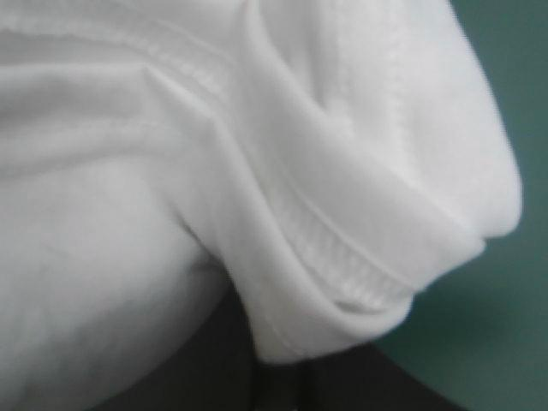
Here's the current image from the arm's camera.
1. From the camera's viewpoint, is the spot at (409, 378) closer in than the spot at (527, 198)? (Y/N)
Y
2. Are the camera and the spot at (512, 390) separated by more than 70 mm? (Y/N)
Y
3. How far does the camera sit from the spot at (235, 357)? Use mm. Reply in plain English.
Looks like 74 mm.
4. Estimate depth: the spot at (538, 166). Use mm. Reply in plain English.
Estimated at 124 mm.
